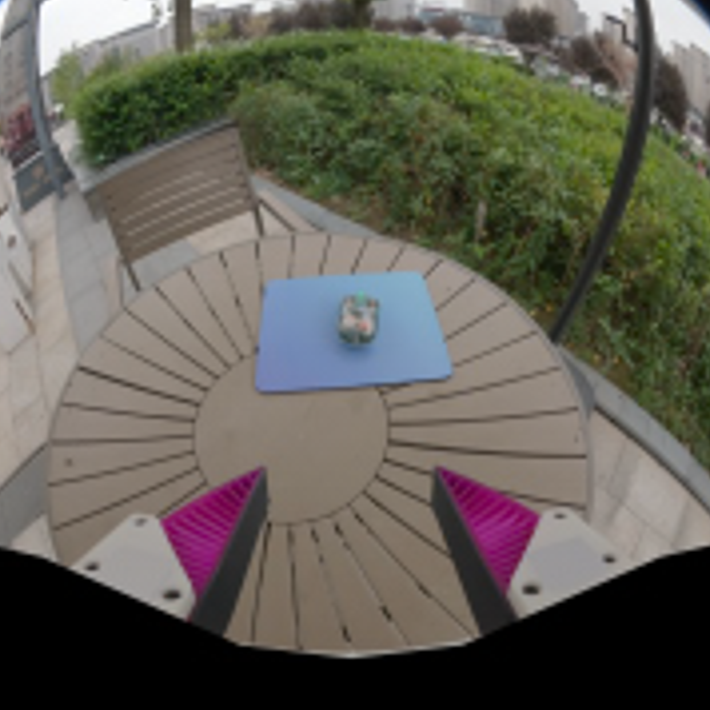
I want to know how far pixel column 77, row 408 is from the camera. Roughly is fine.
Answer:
In camera coordinates, pixel column 77, row 408 has a depth of 16 inches.
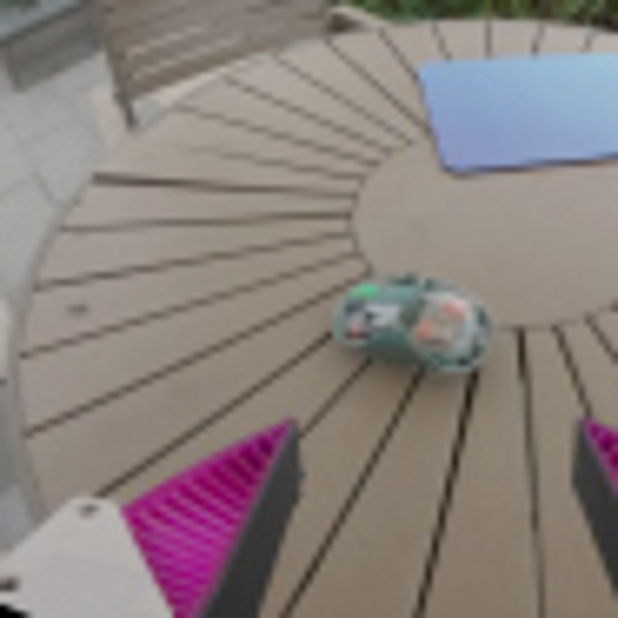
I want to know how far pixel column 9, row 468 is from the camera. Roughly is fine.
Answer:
In camera coordinates, pixel column 9, row 468 has a depth of 50 inches.
